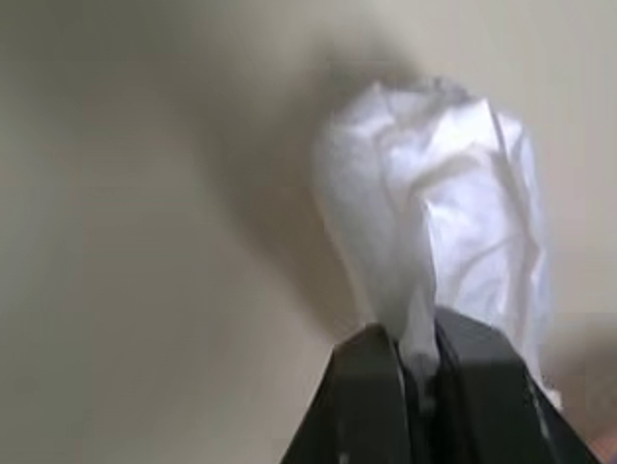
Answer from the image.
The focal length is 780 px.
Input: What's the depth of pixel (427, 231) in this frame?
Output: 10.8 centimetres.
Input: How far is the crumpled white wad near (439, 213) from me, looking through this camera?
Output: 11.3 centimetres.
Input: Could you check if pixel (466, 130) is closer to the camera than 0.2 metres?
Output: Yes.
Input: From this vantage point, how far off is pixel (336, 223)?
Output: 11.1 centimetres.
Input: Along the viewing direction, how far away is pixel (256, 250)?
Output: 14.5 centimetres.
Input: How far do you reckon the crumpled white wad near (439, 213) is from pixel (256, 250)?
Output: 4.3 centimetres.
